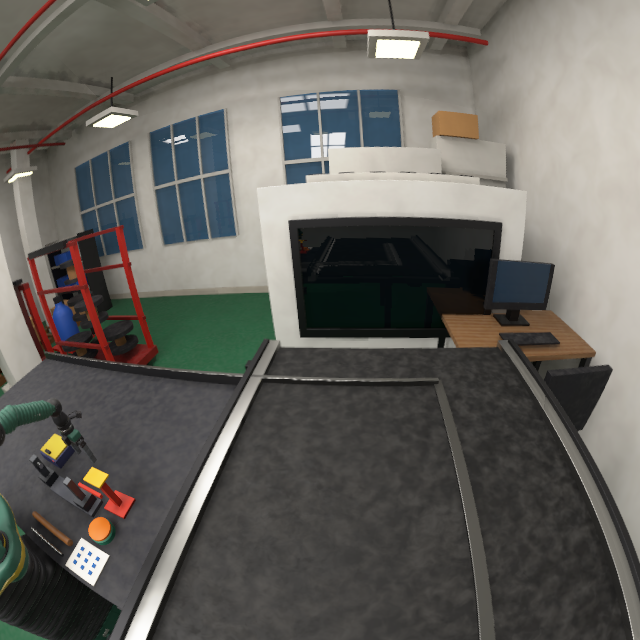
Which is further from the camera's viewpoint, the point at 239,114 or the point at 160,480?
the point at 239,114

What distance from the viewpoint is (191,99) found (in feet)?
11.95

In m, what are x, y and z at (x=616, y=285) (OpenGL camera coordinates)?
(2.070, 0.241, -1.282)

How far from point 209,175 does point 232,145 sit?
0.62 meters

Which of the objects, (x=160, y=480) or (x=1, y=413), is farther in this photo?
(x=160, y=480)

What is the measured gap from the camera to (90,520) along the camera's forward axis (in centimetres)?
62.2

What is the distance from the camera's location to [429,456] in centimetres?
86.6

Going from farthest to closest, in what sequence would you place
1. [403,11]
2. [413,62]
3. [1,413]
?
[413,62]
[403,11]
[1,413]

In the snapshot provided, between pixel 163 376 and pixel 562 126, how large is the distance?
355.7 cm

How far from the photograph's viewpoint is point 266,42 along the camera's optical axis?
2140 mm

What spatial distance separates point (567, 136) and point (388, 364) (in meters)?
2.51

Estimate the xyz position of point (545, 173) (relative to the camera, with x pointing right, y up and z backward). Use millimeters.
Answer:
(2176, 1413, -1983)

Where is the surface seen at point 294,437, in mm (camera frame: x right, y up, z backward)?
(-93, -427, -1003)

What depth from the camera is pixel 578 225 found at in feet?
5.43

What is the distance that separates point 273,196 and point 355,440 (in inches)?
64.71

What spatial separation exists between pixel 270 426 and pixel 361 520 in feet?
1.66

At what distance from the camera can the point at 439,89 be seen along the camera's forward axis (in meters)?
3.18

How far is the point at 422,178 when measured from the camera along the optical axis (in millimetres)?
1852

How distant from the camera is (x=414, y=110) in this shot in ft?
11.21

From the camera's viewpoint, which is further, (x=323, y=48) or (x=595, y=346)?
(x=323, y=48)

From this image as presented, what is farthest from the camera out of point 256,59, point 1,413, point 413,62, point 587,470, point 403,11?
point 256,59

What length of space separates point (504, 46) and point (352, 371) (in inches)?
157.66

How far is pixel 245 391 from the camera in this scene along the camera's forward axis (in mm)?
1211
